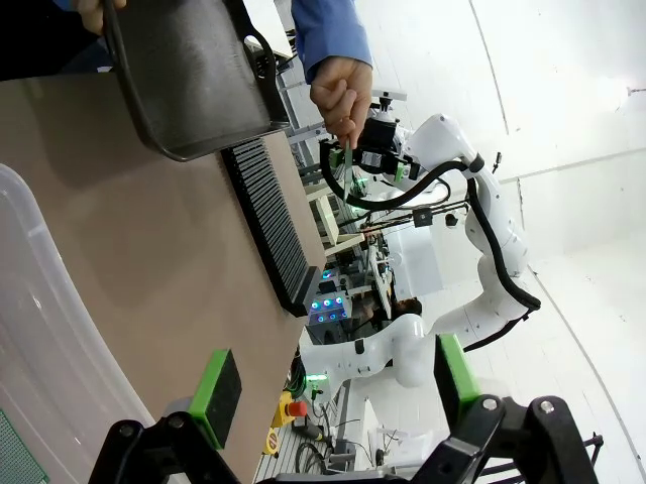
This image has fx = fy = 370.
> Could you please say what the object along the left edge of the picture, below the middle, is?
A clear plastic bin
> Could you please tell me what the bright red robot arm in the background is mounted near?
The robot arm in the background is white with black cabling, not bright red.
> What's the range from the camera to the rack at (267,216)?
73.5 centimeters
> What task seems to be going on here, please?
Someone seems to be handling a thin board by a slotted black rack, perhaps loading or unloading it, while holding a tray.
